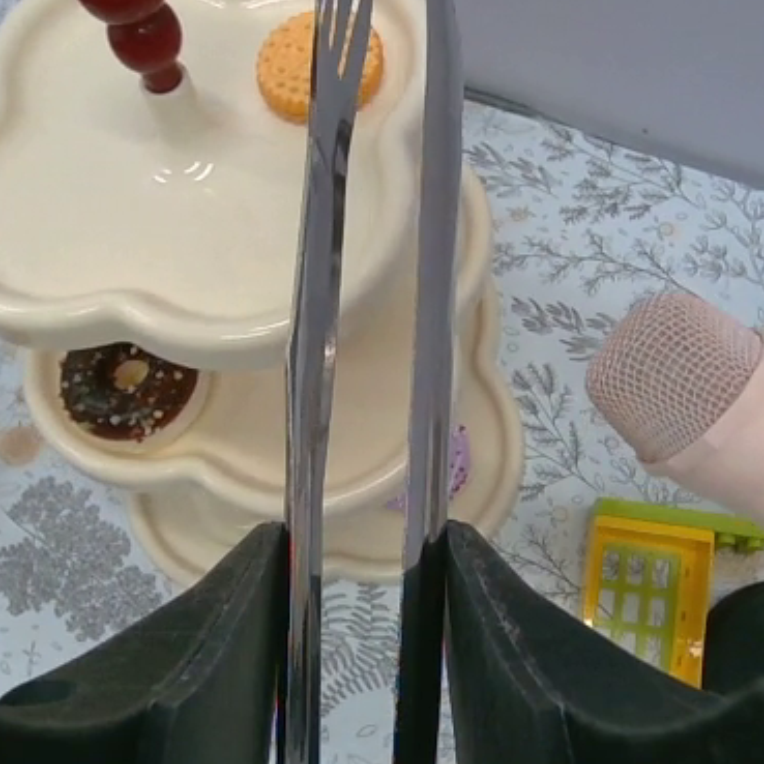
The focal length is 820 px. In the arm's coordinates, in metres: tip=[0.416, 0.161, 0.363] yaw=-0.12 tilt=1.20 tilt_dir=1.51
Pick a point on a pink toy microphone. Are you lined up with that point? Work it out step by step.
Pink toy microphone: pixel (717, 417)
Spot straight below the gripper: (455, 658)
Error right in the picture ~ 0.081 m
Error up in the picture ~ 0.043 m
Picture right, in the arm's axes = (cos(yaw), sin(yaw)) = (cos(-0.12), sin(-0.12)) = (0.993, -0.120)
Picture up, in the arm's axes = (-sin(yaw), cos(yaw)) = (0.120, 0.993)
Move = error right * picture right + error up * picture up = 0.081 * (0.993, -0.120) + 0.043 * (0.120, 0.993) = (0.086, 0.033) m
New position = tip + move = (0.416, 0.161) + (0.086, 0.033) = (0.502, 0.194) m
Length of the move = sqrt(0.086**2 + 0.033**2) = 0.092 m
Lined up (within 0.02 m)? 0.092 >= 0.02, so no
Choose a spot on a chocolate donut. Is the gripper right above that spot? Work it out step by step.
Chocolate donut: pixel (125, 394)
Spot straight below the gripper: (455, 658)
Error right in the picture ~ -0.136 m
Error up in the picture ~ 0.104 m
Picture right, in the arm's axes = (cos(yaw), sin(yaw)) = (cos(-0.12), sin(-0.12)) = (0.993, -0.120)
Picture up, in the arm's axes = (-sin(yaw), cos(yaw)) = (0.120, 0.993)
Move = error right * picture right + error up * picture up = -0.136 * (0.993, -0.120) + 0.104 * (0.120, 0.993) = (-0.123, 0.120) m
New position = tip + move = (0.416, 0.161) + (-0.123, 0.120) = (0.293, 0.281) m
Length of the move = sqrt((-0.123)**2 + 0.120**2) = 0.172 m
Lined up (within 0.02 m)? 0.172 >= 0.02, so no
